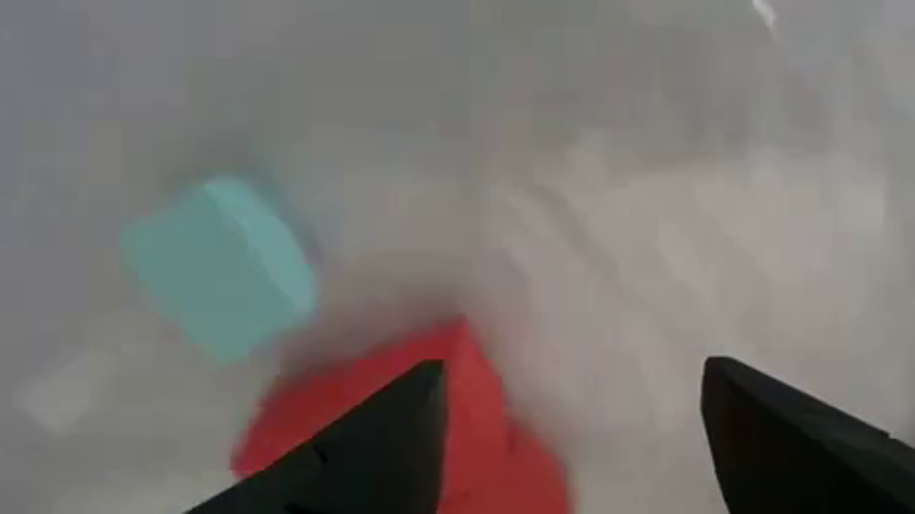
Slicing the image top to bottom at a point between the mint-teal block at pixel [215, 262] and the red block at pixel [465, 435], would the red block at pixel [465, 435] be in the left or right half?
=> Right
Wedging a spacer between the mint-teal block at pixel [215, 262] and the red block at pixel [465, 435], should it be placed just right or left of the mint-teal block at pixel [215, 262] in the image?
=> Right
